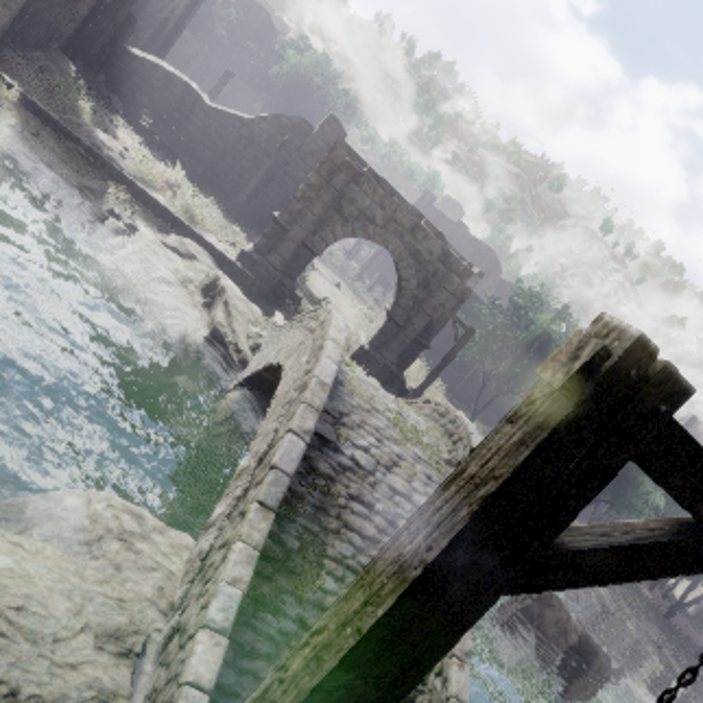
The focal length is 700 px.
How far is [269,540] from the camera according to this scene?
10155 millimetres

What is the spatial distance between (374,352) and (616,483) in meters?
14.7

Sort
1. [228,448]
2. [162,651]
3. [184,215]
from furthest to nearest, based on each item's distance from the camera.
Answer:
[184,215] → [228,448] → [162,651]

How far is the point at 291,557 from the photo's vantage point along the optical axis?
402 inches

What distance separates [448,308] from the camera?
28995mm

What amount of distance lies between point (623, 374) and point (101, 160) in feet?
89.4

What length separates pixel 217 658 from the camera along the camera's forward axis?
25.0 feet

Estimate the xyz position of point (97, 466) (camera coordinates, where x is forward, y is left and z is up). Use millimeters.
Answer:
(14377, 4701, -2313)

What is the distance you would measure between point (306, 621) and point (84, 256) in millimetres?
15491

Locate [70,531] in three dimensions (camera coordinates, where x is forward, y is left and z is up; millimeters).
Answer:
(10094, 3677, -2513)

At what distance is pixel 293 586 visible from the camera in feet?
32.4

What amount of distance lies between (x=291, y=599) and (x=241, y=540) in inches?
53.0

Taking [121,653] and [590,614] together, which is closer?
[121,653]

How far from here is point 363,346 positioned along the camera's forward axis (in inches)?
1144

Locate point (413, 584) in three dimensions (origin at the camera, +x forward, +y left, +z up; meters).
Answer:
(2.04, -0.19, -0.71)

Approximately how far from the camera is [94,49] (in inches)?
1417

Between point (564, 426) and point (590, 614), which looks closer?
point (564, 426)

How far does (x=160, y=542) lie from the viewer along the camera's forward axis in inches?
423

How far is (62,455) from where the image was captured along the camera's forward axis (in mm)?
13873

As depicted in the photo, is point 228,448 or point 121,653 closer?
point 121,653

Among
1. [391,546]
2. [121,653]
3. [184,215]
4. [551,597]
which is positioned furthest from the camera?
[184,215]

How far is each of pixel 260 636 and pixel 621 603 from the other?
30.7 meters

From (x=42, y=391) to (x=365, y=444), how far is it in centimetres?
699
